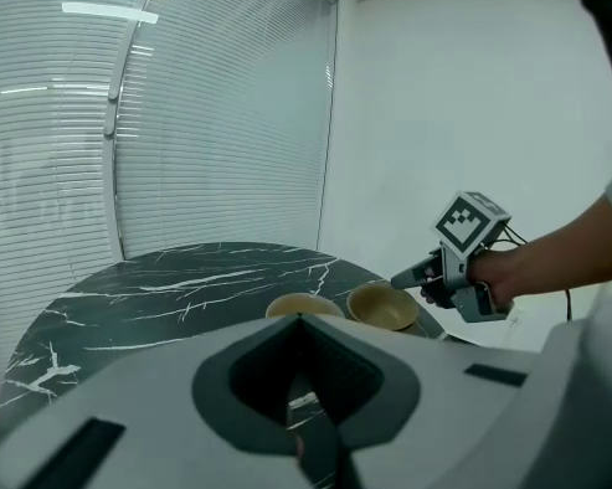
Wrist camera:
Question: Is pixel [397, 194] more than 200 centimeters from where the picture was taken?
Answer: no

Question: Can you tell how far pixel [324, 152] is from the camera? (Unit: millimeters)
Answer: 1064 millimeters

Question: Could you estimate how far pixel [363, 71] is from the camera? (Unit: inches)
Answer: 32.7 inches

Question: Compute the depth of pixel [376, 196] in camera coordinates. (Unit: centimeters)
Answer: 101.2 centimeters

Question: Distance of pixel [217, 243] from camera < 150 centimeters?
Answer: yes

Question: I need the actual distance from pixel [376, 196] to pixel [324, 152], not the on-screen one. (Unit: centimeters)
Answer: 41.9 centimeters

